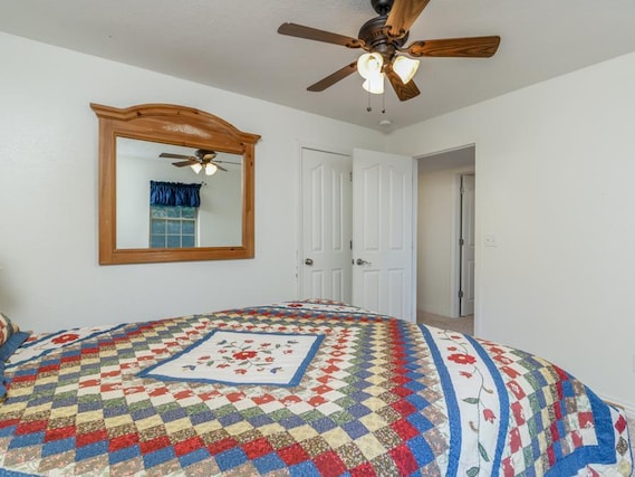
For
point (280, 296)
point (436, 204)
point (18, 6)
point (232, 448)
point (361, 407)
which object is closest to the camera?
point (232, 448)

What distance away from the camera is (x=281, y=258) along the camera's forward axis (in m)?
3.21

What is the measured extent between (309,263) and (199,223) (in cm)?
109

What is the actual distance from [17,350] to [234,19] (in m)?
1.86

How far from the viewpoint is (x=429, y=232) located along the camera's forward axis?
5.05m

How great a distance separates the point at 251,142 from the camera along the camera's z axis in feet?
9.85

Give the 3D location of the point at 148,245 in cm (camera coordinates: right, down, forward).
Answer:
(-122, 5, 260)

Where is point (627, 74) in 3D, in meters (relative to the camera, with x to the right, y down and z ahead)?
(2.03, -1.07, 2.17)

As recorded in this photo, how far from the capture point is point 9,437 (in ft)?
2.68

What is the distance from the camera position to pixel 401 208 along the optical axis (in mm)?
3651

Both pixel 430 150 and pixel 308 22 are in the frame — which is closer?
pixel 308 22

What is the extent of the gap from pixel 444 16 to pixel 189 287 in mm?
2481

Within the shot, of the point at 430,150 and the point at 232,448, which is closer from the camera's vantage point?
the point at 232,448

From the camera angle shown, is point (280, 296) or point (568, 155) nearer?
point (568, 155)

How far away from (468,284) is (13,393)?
4871 millimetres

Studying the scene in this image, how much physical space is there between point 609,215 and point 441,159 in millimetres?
2532

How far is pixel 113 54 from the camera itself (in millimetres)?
2365

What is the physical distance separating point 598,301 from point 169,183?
10.4 feet

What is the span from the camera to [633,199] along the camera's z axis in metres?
2.15

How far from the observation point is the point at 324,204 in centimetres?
349

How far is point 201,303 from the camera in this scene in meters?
2.82

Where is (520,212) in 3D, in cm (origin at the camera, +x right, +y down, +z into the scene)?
(166, -21, 276)

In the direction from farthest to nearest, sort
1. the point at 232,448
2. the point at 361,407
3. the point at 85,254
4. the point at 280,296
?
1. the point at 280,296
2. the point at 85,254
3. the point at 361,407
4. the point at 232,448
